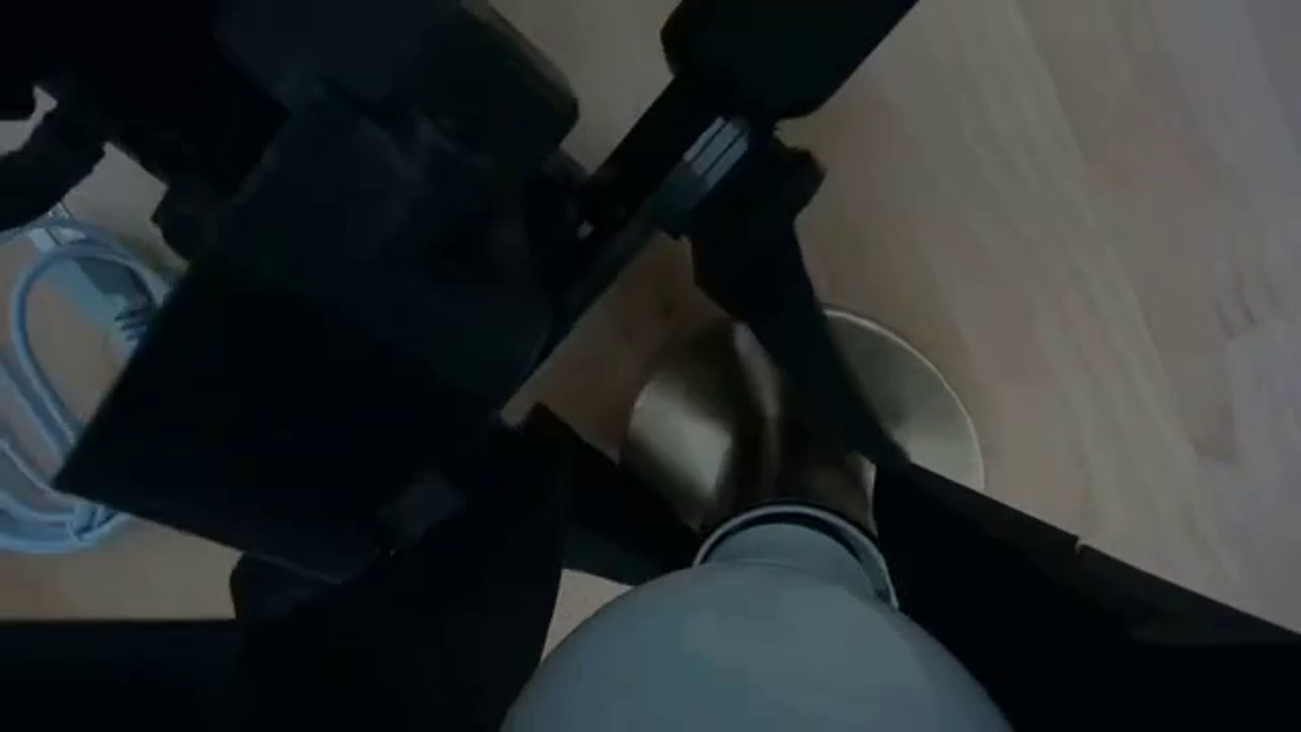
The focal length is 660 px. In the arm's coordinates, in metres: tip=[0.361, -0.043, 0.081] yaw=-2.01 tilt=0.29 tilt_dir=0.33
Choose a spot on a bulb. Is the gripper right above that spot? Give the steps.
Bulb: at (753, 651)
Where the gripper would land: (718, 481)
Error right in the image ~ 0.008 m
Error up in the image ~ -0.002 m
Image right, in the arm's axes = (cos(yaw), sin(yaw)) = (cos(-2.01), sin(-2.01)) = (-0.425, -0.905)
Image up, in the arm's axes = (-sin(yaw), cos(yaw)) = (0.905, -0.425)
Move = error right * image right + error up * image up = 0.008 * (-0.425, -0.905) + (-0.002) * (0.905, -0.425) = (-0.005, -0.006) m
Target = tip + move = (0.361, -0.043) + (-0.005, -0.006) = (0.356, -0.049) m
Distance to move = sqrt((-0.005)**2 + (-0.006)**2) = 0.008 m
Lined up (within 0.02 m)? 0.008 < 0.02, so yes
